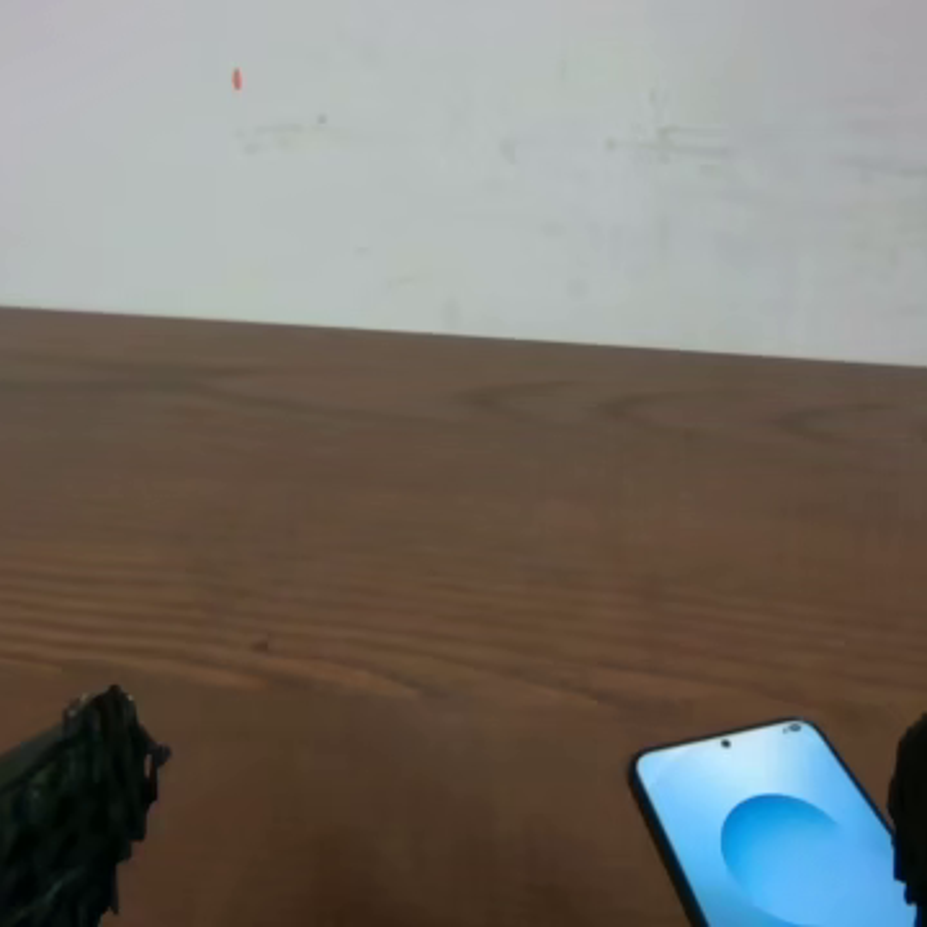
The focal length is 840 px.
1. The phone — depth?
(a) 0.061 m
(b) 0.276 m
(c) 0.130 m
b
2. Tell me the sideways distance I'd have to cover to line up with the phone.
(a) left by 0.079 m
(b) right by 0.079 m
b
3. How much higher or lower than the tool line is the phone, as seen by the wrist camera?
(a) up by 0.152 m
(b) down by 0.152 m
b
